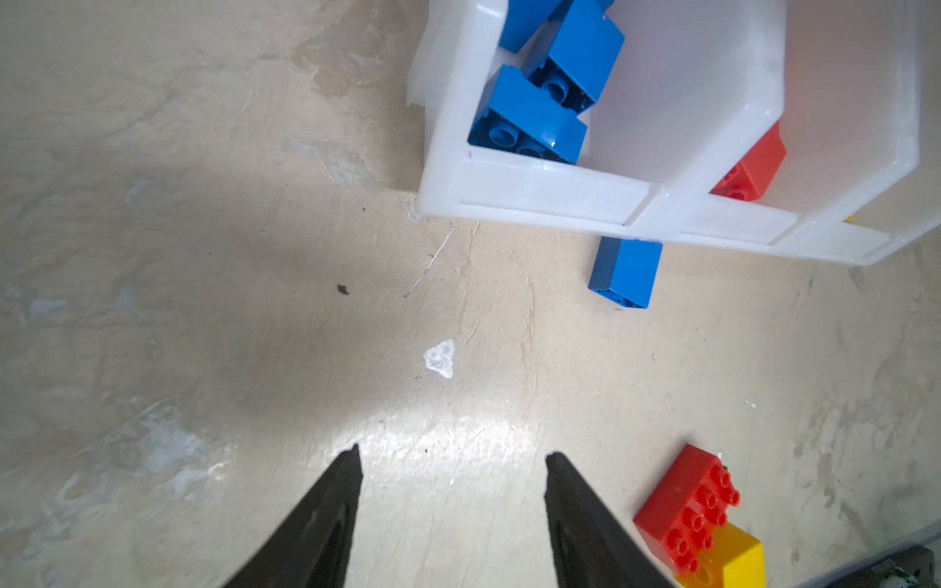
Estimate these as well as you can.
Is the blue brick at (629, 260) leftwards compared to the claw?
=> no
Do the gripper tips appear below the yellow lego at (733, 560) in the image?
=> No.
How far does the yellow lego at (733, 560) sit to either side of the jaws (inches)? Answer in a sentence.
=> The TCP must translate sideways to align with the yellow lego at (733, 560), by 6.4 inches to the right.
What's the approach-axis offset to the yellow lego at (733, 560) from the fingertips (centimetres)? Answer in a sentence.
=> Along where the gripper points, the separation between its tips and the yellow lego at (733, 560) is 4.1 centimetres.
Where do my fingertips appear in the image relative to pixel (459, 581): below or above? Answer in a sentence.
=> The fingertips appear above pixel (459, 581) in the image.
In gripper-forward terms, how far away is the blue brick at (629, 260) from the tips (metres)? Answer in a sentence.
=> Depth-wise, along the approach, the blue brick at (629, 260) lies in front of the fingers by 0.110 metres.
